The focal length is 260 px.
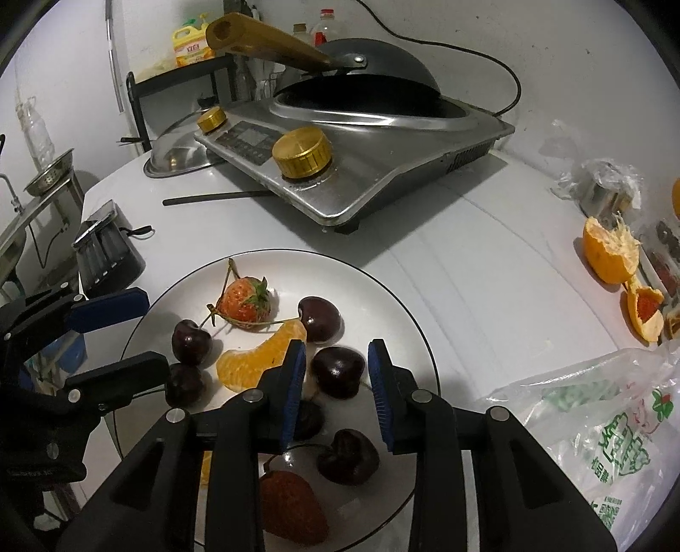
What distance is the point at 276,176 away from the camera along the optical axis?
18.4 cm

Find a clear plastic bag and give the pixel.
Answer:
(595, 424)

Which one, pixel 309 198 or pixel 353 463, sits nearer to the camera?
pixel 353 463

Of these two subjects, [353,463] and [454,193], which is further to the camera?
[454,193]

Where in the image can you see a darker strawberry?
(289, 510)

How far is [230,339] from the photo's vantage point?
15.8 cm

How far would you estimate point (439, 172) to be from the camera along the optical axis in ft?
0.89

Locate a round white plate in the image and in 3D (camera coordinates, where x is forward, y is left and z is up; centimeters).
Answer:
[395,306], at (14.3, -3.3, -1.6)

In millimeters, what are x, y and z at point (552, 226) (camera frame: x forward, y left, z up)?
(253, -286, 68)

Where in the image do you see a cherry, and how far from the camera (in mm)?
[337, 372], 120 mm

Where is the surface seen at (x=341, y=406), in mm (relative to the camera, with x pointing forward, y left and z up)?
(132, -3, -71)

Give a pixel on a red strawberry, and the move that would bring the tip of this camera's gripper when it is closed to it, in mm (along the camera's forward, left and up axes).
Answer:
(244, 304), offset (15, 54, 21)

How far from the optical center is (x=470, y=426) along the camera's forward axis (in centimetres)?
6.5

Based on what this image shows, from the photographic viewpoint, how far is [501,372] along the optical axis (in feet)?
0.47

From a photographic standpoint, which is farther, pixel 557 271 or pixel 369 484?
pixel 557 271

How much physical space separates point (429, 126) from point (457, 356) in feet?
0.69

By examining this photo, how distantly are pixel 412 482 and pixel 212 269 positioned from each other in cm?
17.1

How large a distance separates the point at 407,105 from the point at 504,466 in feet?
1.04

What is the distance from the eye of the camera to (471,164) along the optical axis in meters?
0.35

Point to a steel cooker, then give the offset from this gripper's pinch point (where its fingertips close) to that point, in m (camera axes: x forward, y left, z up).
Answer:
[382, 169], offset (0.032, -0.030, 0.108)

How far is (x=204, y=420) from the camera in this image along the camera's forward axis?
2.68 inches

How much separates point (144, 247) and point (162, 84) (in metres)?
0.71

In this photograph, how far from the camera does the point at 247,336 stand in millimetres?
160
